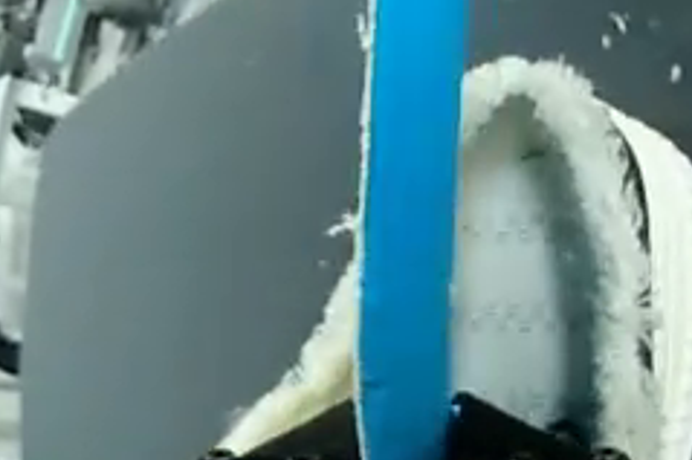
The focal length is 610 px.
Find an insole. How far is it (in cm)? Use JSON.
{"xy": [418, 53], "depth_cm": 8.8}
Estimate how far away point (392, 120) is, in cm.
8.9
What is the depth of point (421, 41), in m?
0.088
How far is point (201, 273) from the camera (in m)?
0.286
